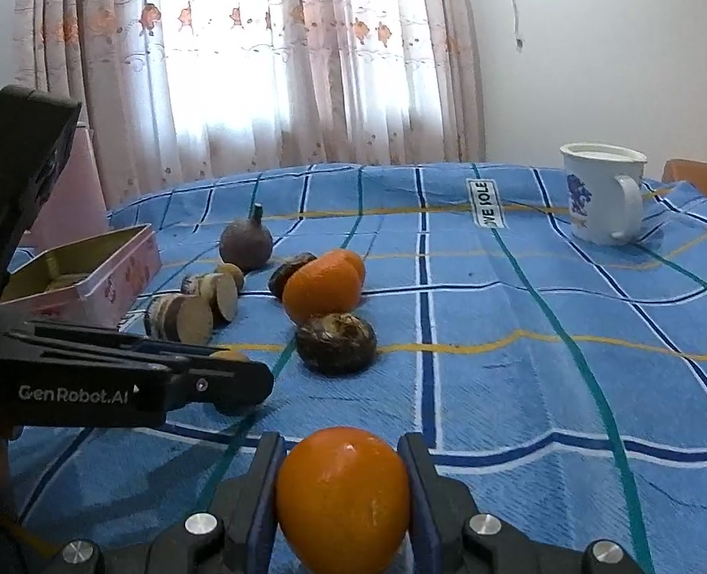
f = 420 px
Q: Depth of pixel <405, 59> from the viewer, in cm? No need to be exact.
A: About 197 centimetres.
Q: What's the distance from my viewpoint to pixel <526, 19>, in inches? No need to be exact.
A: About 81 inches.
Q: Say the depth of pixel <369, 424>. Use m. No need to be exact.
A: About 0.16 metres.
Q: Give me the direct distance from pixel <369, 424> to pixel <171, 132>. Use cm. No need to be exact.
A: About 130 centimetres.
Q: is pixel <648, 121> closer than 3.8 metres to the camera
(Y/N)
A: Y.
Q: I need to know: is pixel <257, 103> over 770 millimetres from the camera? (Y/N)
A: Y.
